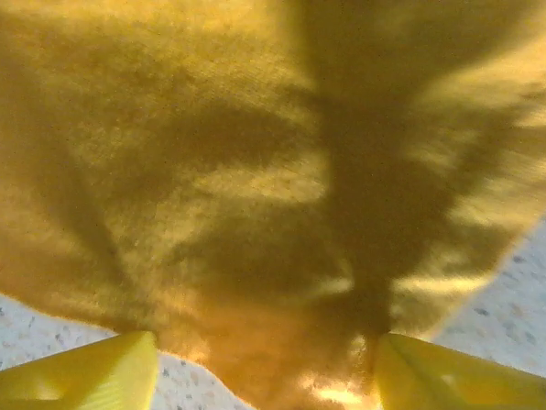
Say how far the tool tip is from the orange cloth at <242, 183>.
44 mm
